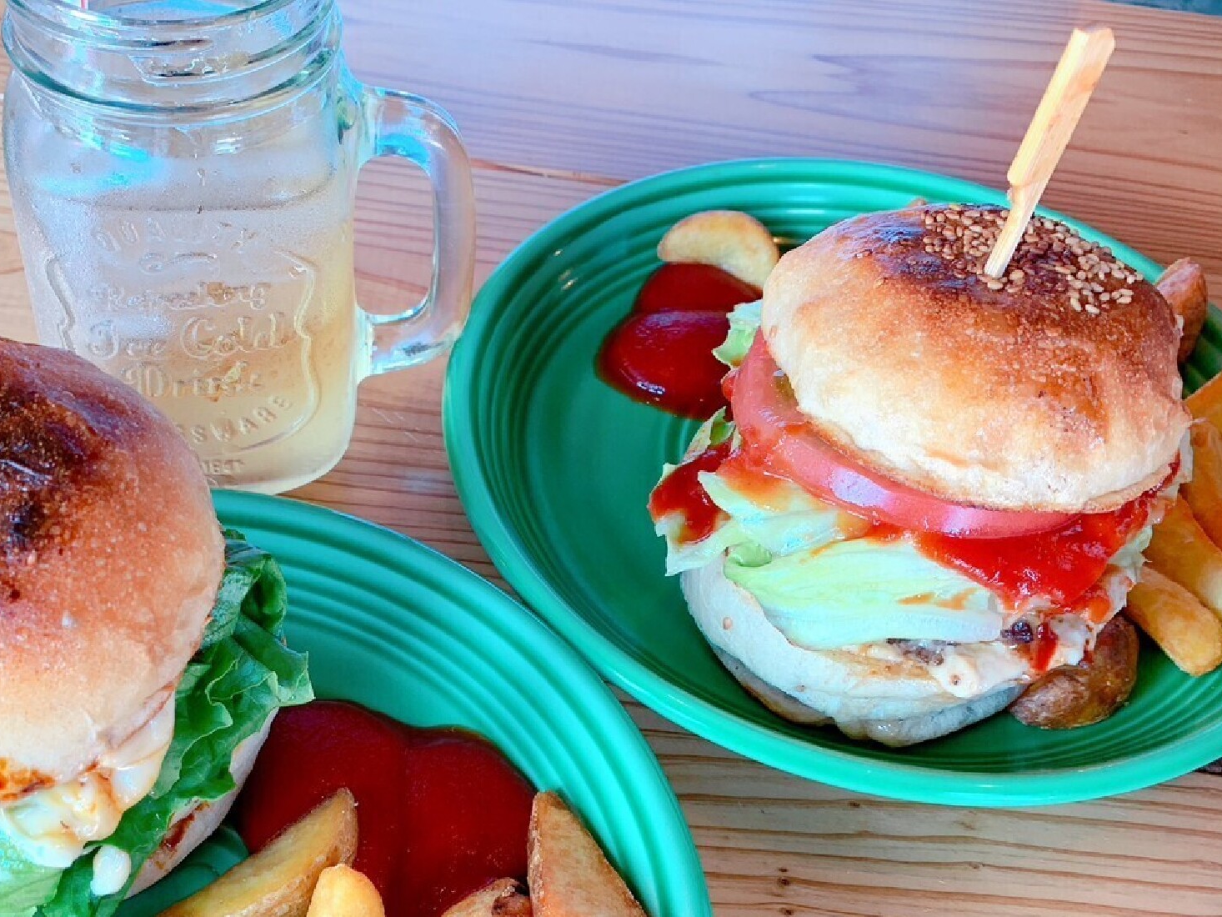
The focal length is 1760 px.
How long is the tomato slice in actual size? Round it. Don't use digits.
Answer: eight centimetres
will need to grip the pale yellow drink, how wide is it
Round it. Don't use digits.
Answer: seven centimetres
Exceeds 30 centimetres in width: the burger with sesame bun near <929, 478>? Yes or no?
Answer: no
Guess how far the burger bottom bun near <836, 673> is from the lens. Round it. Don't use digits.
Answer: forty centimetres
